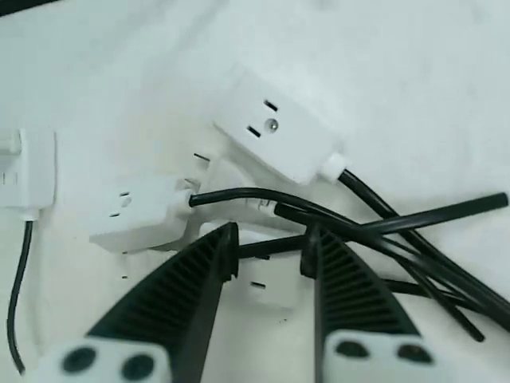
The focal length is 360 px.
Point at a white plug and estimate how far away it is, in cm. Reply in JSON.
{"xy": [268, 289], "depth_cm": 14.1}
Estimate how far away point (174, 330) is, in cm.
8.5
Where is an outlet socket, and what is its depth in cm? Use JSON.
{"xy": [276, 135], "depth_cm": 13.6}
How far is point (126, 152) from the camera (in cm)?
19.2
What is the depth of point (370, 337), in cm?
7.9
